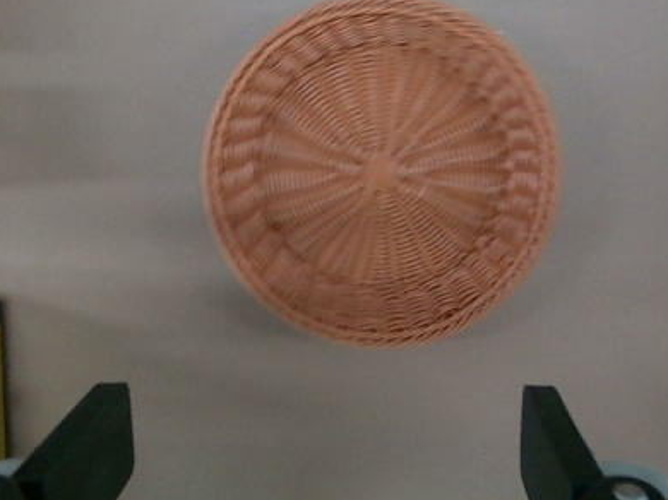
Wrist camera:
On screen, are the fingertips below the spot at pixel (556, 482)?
no
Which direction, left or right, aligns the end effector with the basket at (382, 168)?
right
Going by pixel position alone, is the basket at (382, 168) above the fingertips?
yes
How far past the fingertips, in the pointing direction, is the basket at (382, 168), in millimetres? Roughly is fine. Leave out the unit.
430
